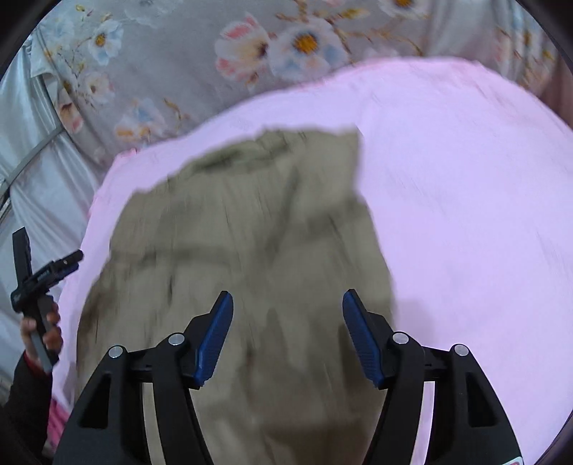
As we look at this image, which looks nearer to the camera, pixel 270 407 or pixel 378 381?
pixel 378 381

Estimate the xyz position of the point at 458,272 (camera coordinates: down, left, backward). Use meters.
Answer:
(0.030, -0.159, -0.160)

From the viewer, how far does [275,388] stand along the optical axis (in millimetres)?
140

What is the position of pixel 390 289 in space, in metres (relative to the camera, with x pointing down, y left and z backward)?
(0.040, -0.083, -0.163)

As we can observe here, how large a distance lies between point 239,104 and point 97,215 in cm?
62.3

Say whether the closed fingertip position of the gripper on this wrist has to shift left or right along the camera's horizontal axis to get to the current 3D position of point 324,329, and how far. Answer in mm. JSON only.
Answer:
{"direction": "right", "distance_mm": 27}

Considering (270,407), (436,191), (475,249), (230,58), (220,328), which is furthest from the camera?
(230,58)

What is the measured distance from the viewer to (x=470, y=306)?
137 mm

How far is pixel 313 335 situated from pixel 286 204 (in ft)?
0.468

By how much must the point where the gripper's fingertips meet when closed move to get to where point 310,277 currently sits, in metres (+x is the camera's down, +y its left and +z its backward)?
(-0.005, -0.019, -0.059)

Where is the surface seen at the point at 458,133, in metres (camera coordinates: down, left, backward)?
(-0.179, -0.285, -0.257)

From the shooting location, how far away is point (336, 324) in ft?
0.515

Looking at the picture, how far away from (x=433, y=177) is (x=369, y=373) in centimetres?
26.0

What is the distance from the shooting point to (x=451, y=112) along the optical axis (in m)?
0.291

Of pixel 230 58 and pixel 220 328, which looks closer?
pixel 220 328

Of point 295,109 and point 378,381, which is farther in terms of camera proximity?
point 295,109

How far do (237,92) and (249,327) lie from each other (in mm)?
650

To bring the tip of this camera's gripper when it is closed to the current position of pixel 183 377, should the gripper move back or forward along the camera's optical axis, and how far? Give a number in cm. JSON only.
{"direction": "back", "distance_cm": 7.3}

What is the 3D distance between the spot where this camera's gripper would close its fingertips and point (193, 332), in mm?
64

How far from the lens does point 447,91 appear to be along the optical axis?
330 mm

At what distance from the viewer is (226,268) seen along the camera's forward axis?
223mm

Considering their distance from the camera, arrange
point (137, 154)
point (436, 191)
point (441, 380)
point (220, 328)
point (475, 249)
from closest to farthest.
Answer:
point (441, 380) → point (220, 328) → point (475, 249) → point (436, 191) → point (137, 154)

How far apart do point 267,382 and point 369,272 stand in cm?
12.1

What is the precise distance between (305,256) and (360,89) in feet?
1.516

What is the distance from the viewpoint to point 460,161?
22.7 cm

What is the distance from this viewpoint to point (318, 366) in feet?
0.466

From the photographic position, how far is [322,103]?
0.435m
